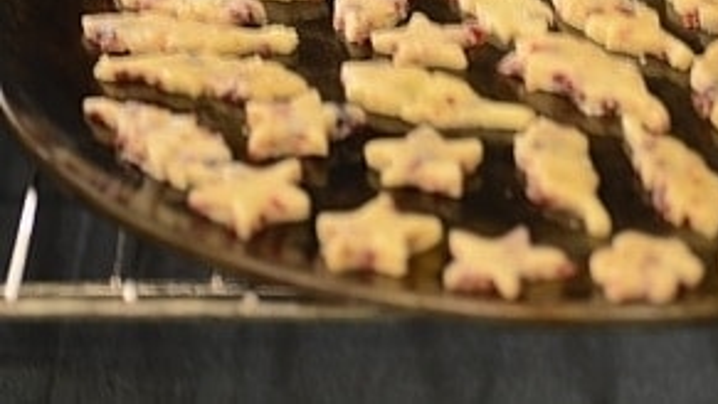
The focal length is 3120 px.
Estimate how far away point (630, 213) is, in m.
0.824
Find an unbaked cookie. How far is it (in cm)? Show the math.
Location: (203, 75)
Opposite edges: (94, 67), (309, 87)
Size in pixels = sqrt((309 - 94)^2 + (87 - 67)^2) = 216 px
Real size: about 6.0 cm
Depth = focal length * real size / size in pixels = 3120 * 6.0 / 216 = 86.7 cm
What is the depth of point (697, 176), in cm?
82.4
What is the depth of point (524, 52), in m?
0.880
